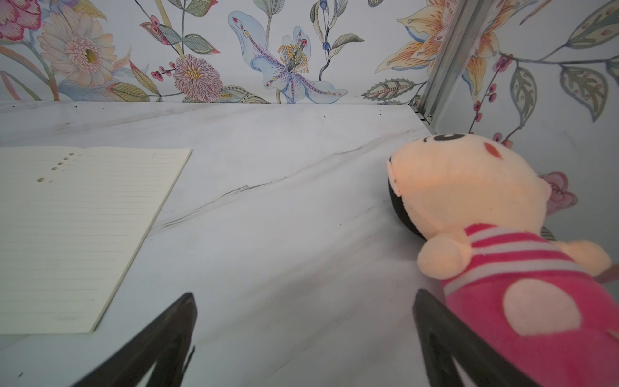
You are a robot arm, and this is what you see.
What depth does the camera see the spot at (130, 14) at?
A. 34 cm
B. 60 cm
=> A
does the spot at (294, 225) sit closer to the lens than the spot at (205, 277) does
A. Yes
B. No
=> B
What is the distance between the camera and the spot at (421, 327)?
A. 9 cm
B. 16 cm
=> A
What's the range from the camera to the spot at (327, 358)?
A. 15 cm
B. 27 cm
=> A
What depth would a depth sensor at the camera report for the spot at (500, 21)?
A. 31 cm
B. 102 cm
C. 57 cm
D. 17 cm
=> A
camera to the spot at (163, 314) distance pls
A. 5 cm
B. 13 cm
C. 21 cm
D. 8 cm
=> D
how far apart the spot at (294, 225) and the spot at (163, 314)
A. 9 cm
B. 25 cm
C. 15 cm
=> C
